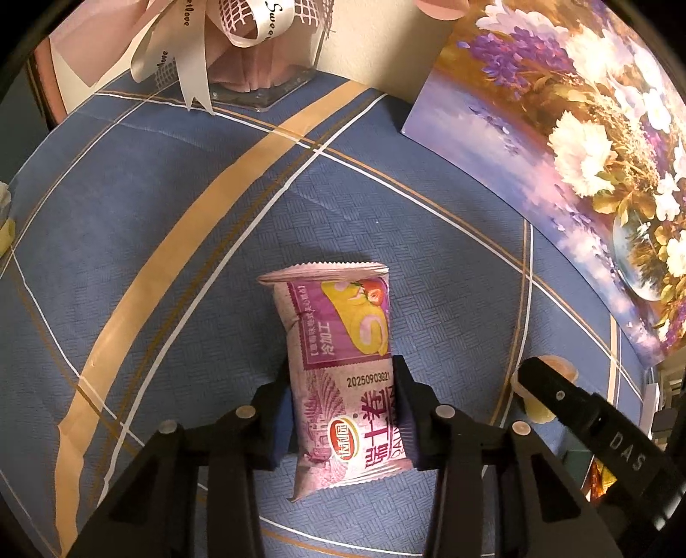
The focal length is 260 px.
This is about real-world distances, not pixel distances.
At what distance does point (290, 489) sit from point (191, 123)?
280mm

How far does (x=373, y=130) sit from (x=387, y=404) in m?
0.219

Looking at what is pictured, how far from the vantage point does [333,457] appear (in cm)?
8.4

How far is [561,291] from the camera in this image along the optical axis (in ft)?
0.623

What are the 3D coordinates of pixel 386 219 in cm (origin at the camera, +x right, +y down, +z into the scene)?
(3.0, -4.9, 16.8)

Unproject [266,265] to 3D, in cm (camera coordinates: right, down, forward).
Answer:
(-4.2, -1.6, 14.1)

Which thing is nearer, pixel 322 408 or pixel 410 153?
pixel 322 408

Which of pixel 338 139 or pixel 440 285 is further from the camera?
pixel 338 139

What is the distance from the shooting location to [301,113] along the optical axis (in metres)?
0.195

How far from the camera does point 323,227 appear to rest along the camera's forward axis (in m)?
0.156

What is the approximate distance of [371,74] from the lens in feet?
0.741

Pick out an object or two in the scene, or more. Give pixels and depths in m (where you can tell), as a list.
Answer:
- flower painting (557, 150)
- blue checked tablecloth (171, 206): 0.140 m

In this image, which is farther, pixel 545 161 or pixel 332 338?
pixel 545 161

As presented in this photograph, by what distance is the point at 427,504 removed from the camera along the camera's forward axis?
0.111 metres

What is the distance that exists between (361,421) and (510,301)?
0.150m

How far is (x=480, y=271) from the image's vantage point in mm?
171

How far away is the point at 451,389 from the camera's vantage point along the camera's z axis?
137 mm

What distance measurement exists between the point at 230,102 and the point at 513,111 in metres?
0.251
